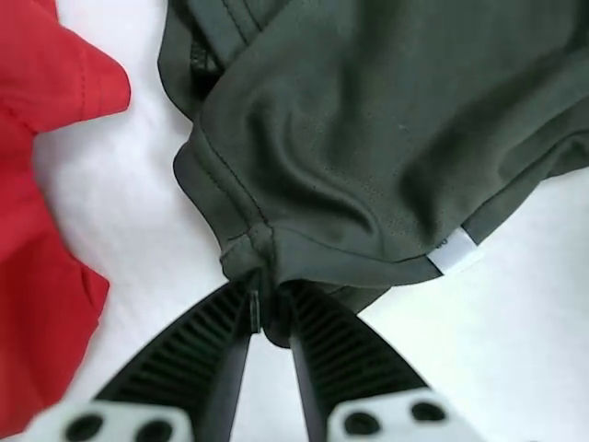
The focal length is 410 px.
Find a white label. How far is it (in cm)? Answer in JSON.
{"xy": [457, 253], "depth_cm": 16.4}
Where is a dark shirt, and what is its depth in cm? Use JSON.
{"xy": [368, 138], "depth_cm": 15.4}
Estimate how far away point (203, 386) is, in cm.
8.4
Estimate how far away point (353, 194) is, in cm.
15.4
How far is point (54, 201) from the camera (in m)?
0.182
